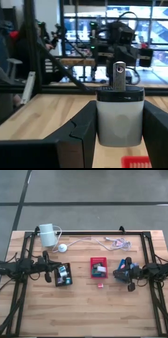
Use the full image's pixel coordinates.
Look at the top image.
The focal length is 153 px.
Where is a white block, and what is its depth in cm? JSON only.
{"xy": [120, 118], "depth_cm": 9.1}
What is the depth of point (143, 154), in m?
0.361
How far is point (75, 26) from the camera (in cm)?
349.5
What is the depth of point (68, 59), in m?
1.705
